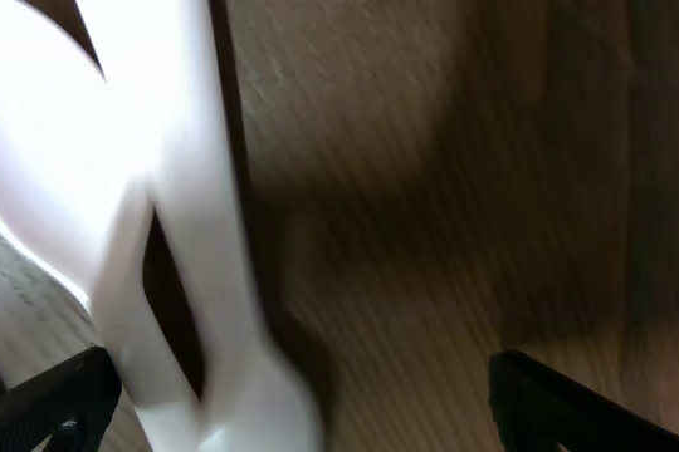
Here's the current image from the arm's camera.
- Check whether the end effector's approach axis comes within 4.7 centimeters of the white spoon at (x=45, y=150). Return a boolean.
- false
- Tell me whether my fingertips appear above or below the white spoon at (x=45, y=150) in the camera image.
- below
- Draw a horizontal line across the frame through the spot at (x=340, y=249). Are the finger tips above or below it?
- below
